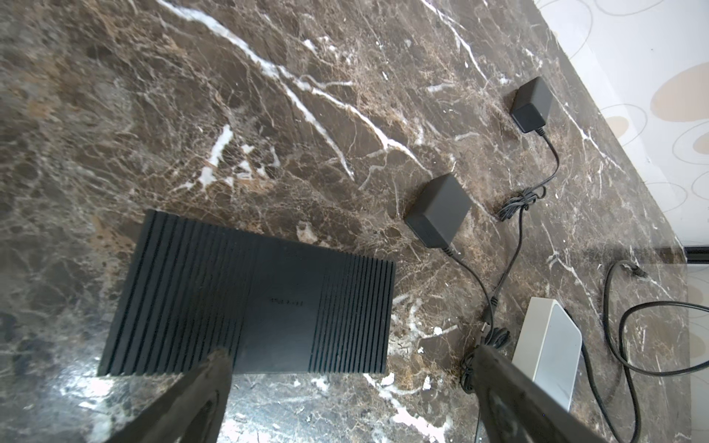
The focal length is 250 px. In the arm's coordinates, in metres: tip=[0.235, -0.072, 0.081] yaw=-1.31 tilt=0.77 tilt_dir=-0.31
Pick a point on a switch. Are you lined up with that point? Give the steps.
Switch: pixel (249, 299)
Where the gripper would land if it went straight down: (305, 332)
Gap right in the image ≈ -0.030 m
Gap up in the image ≈ 0.018 m
Image right, in the arm's axes = (cos(yaw), sin(yaw)) = (cos(-1.31), sin(-1.31)) = (0.258, -0.966)
Image up, in the arm's axes = (-sin(yaw), cos(yaw)) = (0.966, 0.258)
Move = gap right × image right + gap up × image up = -0.030 × (0.258, -0.966) + 0.018 × (0.966, 0.258) = (0.010, 0.034) m
Goal = tip + move = (0.235, -0.072) + (0.010, 0.034) = (0.245, -0.038) m
Length of the move = √(0.010² + 0.034²) = 0.035 m
Lined up (within 0.02 m)? 0.035 ≥ 0.02, so no
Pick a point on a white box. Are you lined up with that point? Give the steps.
White box: pixel (548, 353)
Where the gripper would land if it went straight down: (305, 332)
Gap right in the image ≈ 0.248 m
Gap up in the image ≈ -0.047 m
Image right, in the arm's axes = (cos(yaw), sin(yaw)) = (cos(-1.31), sin(-1.31)) = (0.258, -0.966)
Image up, in the arm's axes = (-sin(yaw), cos(yaw)) = (0.966, 0.258)
Move = gap right × image right + gap up × image up = 0.248 × (0.258, -0.966) + (-0.047) × (0.966, 0.258) = (0.019, -0.252) m
Goal = tip + move = (0.235, -0.072) + (0.019, -0.252) = (0.254, -0.324) m
Length of the move = √(0.019² + (-0.252)²) = 0.253 m
Lined up (within 0.02 m)? 0.253 ≥ 0.02, so no
